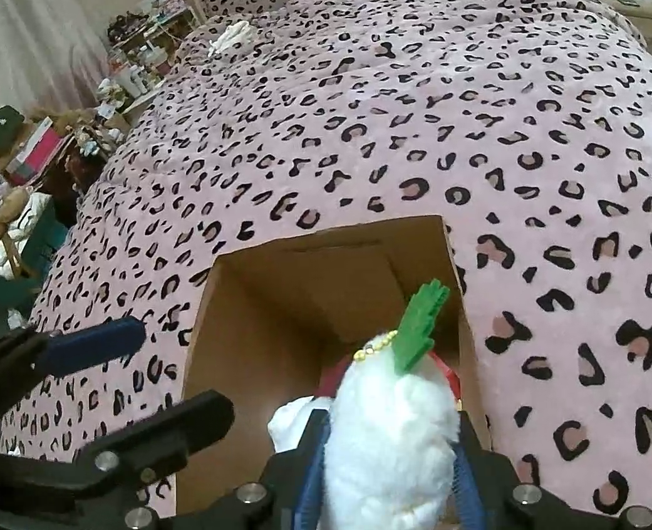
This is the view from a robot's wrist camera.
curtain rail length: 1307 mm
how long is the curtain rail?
1307 mm
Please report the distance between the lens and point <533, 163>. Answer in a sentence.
Point <533, 163> is at a depth of 37.6 cm.
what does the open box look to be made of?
brown cardboard
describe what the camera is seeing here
A gripper holds a fluffy white object with a green clip-like piece on it over an open cardboard box on a leopard-print bed, with clutter in the background at left.
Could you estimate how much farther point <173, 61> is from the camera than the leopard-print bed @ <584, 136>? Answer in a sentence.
With the leopard-print bed @ <584, 136> set to zero depth, point <173, 61> sits at 118.7 cm.
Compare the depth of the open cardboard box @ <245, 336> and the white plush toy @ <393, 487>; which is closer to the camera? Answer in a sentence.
Between the open cardboard box @ <245, 336> and the white plush toy @ <393, 487>, the lens is nearest to the white plush toy.
